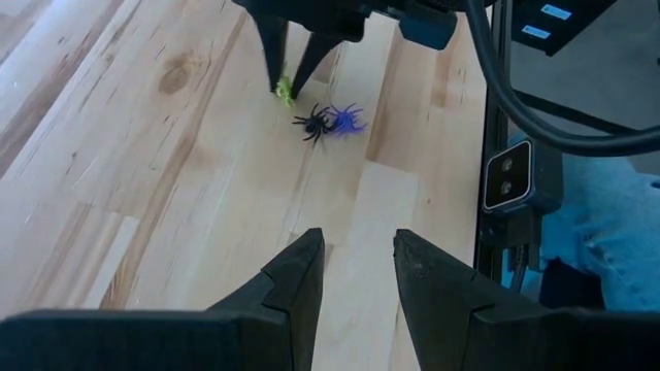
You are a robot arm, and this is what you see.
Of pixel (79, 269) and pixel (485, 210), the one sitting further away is pixel (485, 210).
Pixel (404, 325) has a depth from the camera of 22 cm.
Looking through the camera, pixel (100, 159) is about 22 cm away.
